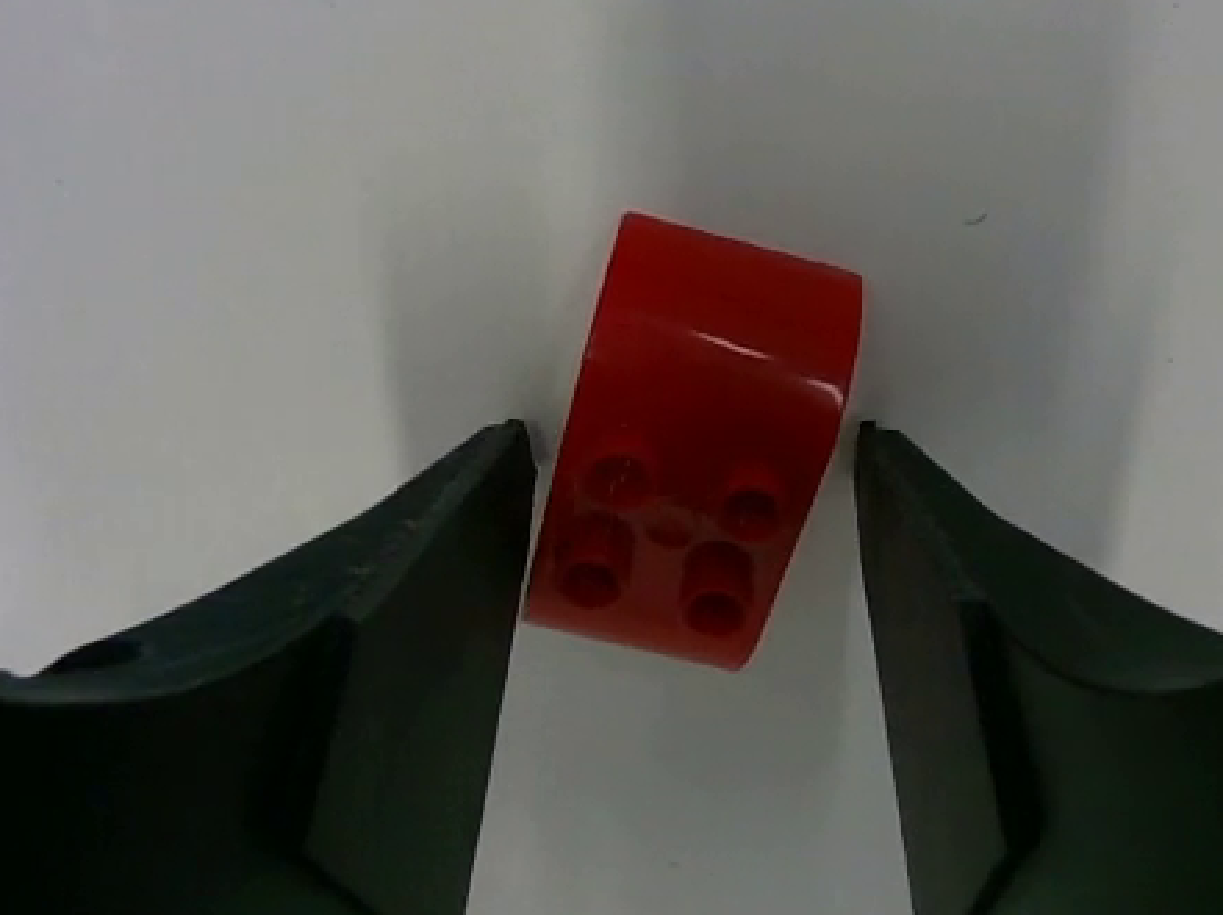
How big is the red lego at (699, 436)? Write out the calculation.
True size ~ 5.5 cm
Edges: (644, 647), (750, 244)
Size in pixels = sqrt((750 - 644)**2 + (647 - 244)**2) = 417 px
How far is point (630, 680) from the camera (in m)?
0.169
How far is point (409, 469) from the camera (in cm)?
15.3
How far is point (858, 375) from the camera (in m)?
0.143
